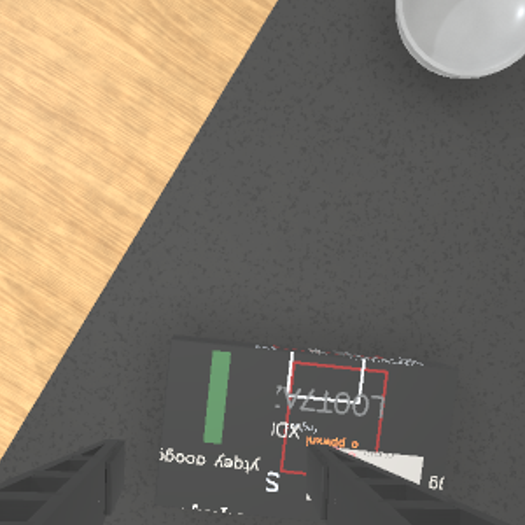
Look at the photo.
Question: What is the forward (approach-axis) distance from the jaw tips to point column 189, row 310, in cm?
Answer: 13.3cm

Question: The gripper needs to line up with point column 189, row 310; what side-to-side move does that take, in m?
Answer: 0.017m to the left

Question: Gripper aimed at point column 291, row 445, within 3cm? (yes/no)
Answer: no

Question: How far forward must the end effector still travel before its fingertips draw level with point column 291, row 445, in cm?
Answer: 11.0cm

